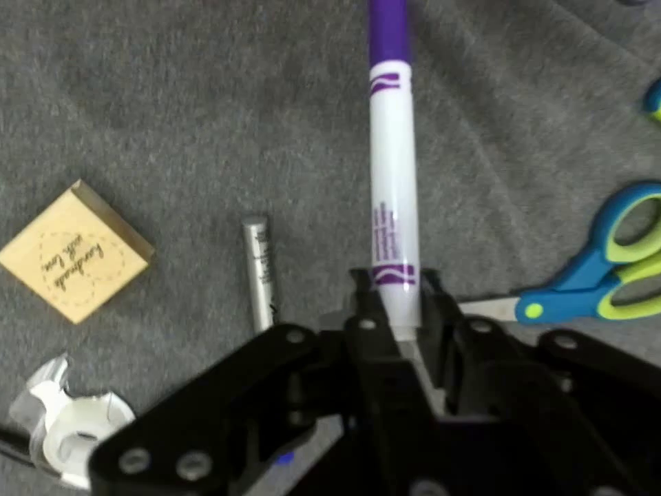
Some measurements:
depth to the spot at (385, 21) (millimeters)	176
depth of the spot at (379, 38) (millimeters)	177
nearer to lens (the white marker at pixel (394, 159) / the silver marker at pixel (259, 273))	white marker
the wooden stamp block at pixel (73, 255) depth (from camera) (millimeters)	240
